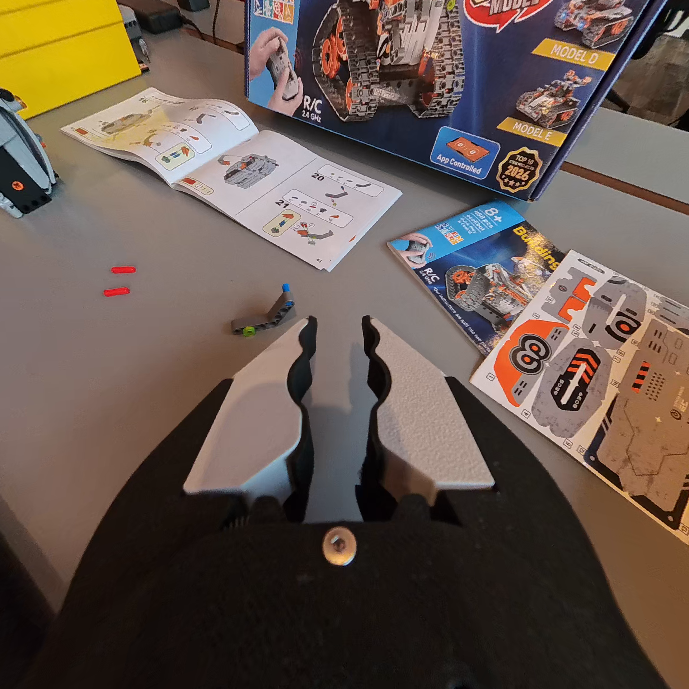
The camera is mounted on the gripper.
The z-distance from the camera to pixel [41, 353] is 19.2 centimetres.
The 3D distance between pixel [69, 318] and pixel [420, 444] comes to 25.7 centimetres.
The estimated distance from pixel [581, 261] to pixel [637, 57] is 215.8 centimetres.
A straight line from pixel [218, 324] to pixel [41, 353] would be 11.4 centimetres long.
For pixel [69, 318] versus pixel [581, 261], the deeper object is pixel [581, 261].
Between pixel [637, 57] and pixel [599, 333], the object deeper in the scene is pixel [637, 57].
